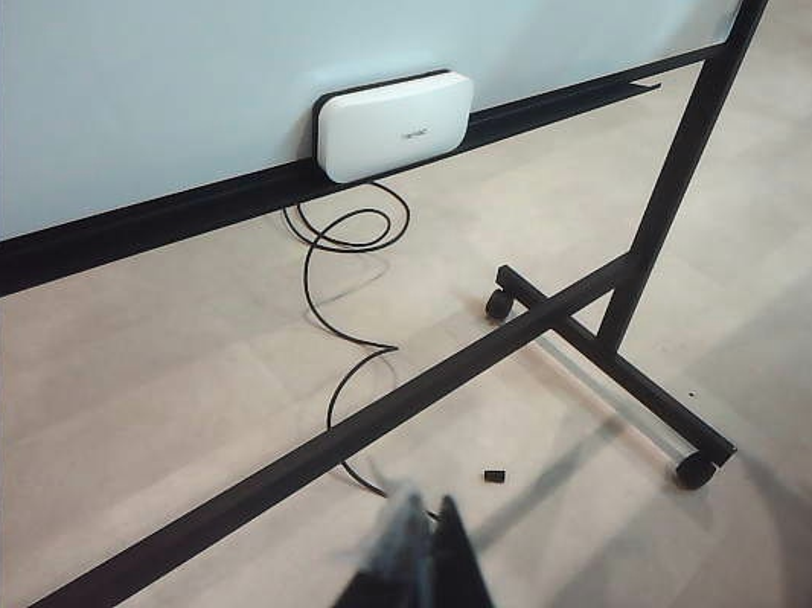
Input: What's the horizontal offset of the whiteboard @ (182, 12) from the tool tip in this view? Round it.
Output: 6 inches to the left.
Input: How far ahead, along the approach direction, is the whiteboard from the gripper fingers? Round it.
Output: 12 inches or so.
